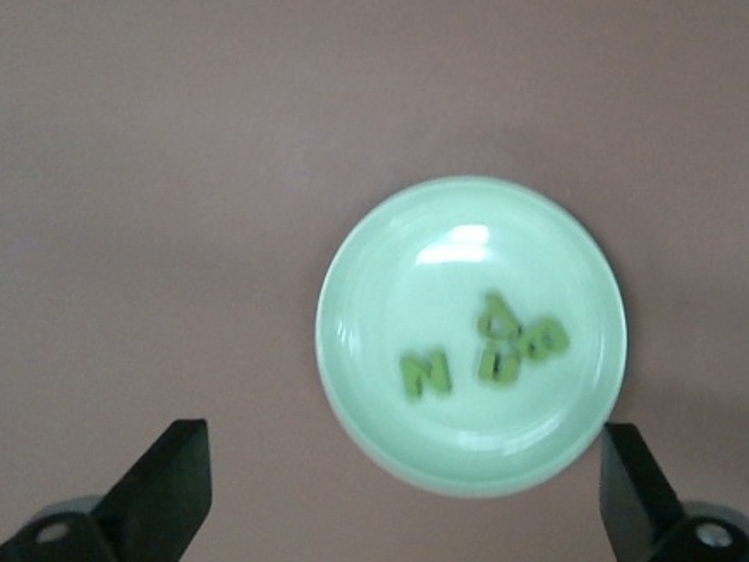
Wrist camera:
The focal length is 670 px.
Does the green plate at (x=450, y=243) appear on the left or right relative to the tool tip? Tell me briefly.
The green plate is positioned to the gripper's right.
how much further forward from fingertips to the green plate
Give it in centimetres. Use a full sentence.
In the pointing direction, the distance still to close between the jaws and the green plate is 29 cm.
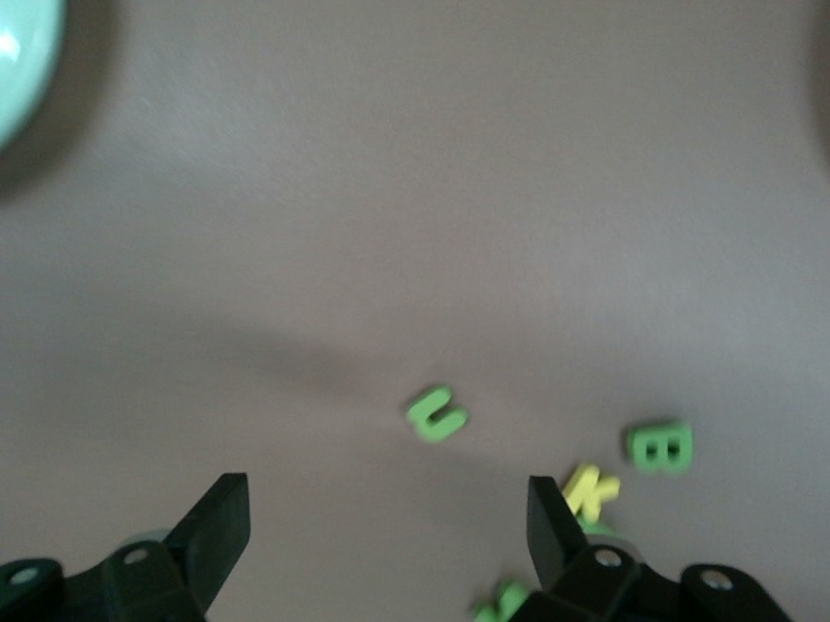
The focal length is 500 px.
Does the green plate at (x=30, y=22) appear on the left or right relative to the tool tip? Tell me briefly.
The green plate is positioned to the gripper's left.
how much further forward from fingertips to the green plate
Give it in centimetres. Use a full sentence.
In the pointing direction, the distance still to close between the jaws and the green plate is 7 cm.
